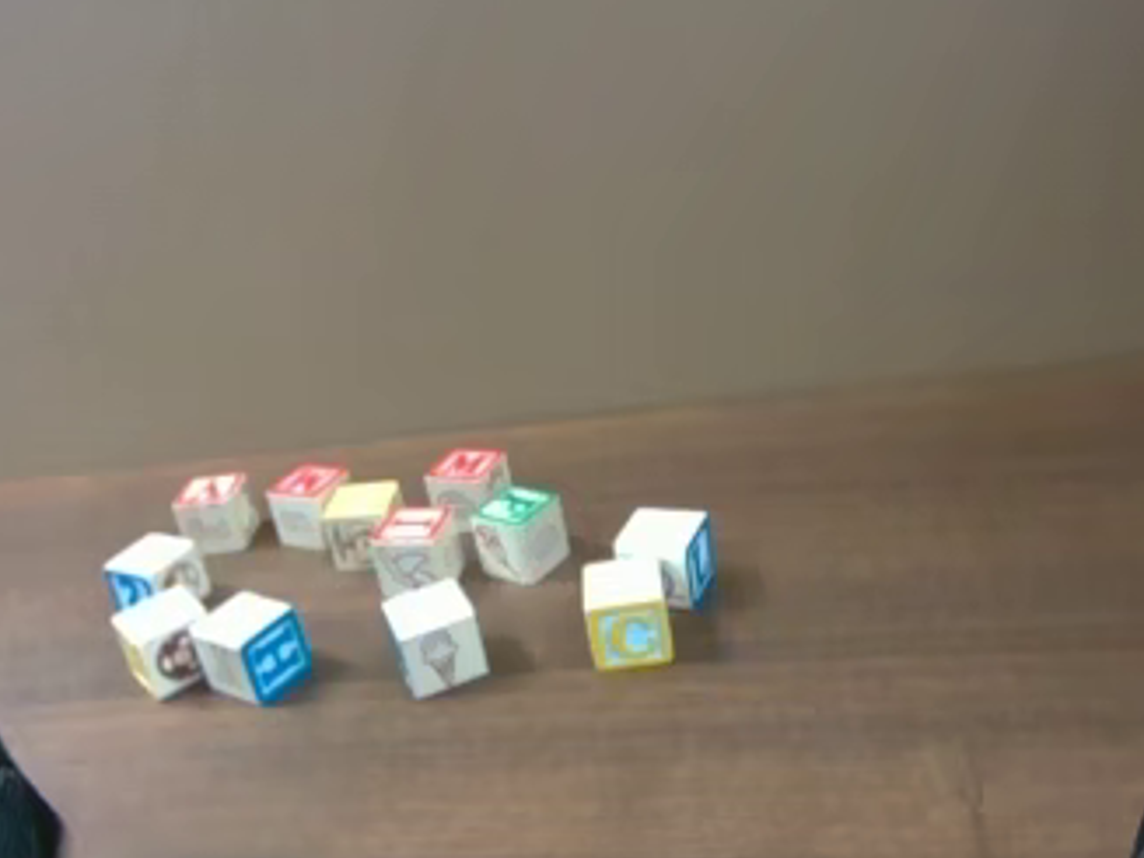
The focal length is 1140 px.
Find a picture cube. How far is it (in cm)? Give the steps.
Location: (432, 614)
Edges: (422, 590), (451, 687)
Size in the image = √((451 − 422)² + (687 − 590)²) = 101 px
Actual size ≈ 3.8 cm
Distance = focal length × actual size / size in the image = 1140 × 3.8 / 101 = 42.9 cm
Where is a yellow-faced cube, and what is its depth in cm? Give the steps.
Location: (627, 607)
Edges: (618, 562), (634, 666)
Size in the image = √((634 − 618)² + (666 − 562)²) = 105 px
Actual size ≈ 3.9 cm
Distance = focal length × actual size / size in the image = 1140 × 3.9 / 105 = 42.3 cm
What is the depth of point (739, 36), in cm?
54.6
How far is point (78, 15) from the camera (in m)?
0.572
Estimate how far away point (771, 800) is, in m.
0.356
